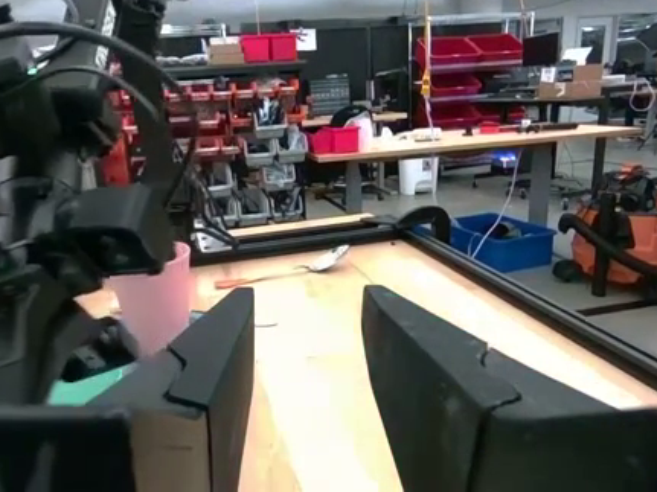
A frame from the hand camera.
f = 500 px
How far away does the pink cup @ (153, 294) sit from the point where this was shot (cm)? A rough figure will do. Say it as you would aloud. Forty-six centimetres.
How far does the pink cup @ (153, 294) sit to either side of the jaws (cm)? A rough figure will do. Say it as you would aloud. Eleven centimetres left.
